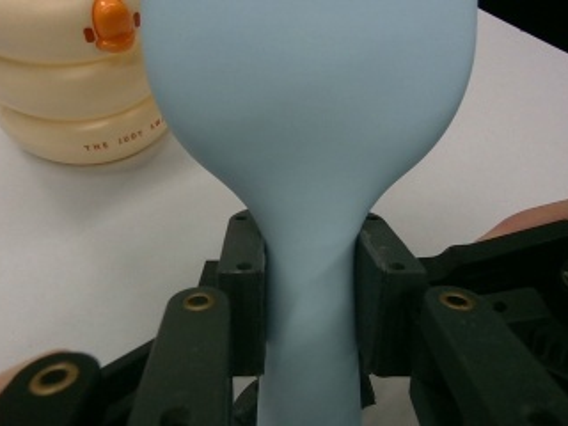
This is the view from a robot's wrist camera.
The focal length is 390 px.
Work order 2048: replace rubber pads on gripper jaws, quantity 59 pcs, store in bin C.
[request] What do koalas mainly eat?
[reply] Koalas mainly eat eucalyptus leaves.
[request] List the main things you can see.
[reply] pale blue object, black gripper, cream ridged object, white surface
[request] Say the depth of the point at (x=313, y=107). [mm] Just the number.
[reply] 76
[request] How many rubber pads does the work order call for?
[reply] 59 pcs
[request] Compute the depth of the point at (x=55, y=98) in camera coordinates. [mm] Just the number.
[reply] 172
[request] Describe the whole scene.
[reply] A black gripper holds a smooth, pale blue object with a narrow lower part and a wide, rounded upper part. Behind it, a cream ridged object with an orange beak-like detail stands on a white surface. Bits of skin show at the left and right edges.
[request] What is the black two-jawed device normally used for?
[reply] gripping and holding objects
